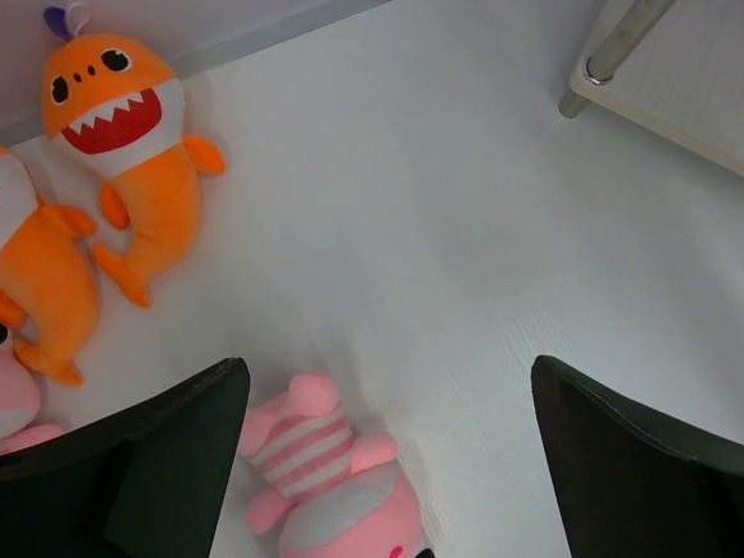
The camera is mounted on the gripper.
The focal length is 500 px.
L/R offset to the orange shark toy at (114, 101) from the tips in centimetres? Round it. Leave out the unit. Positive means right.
-22
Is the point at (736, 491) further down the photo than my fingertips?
yes
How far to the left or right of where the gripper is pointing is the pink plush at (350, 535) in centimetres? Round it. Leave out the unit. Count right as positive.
-3
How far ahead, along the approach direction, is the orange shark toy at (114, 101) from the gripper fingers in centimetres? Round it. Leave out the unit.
29
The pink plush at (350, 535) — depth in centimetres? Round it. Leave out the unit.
37
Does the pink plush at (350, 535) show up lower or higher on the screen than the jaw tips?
lower
